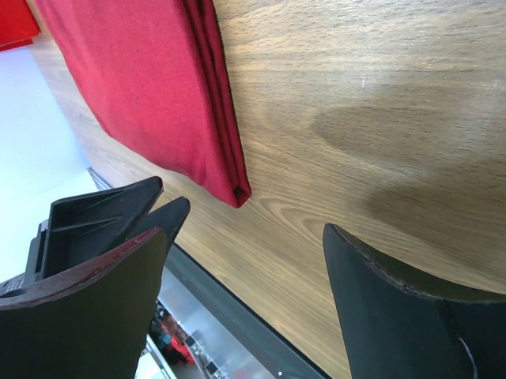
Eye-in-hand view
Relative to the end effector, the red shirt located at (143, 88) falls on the left.
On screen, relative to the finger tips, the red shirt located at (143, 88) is higher.
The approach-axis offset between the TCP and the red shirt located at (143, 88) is 12.6 centimeters.
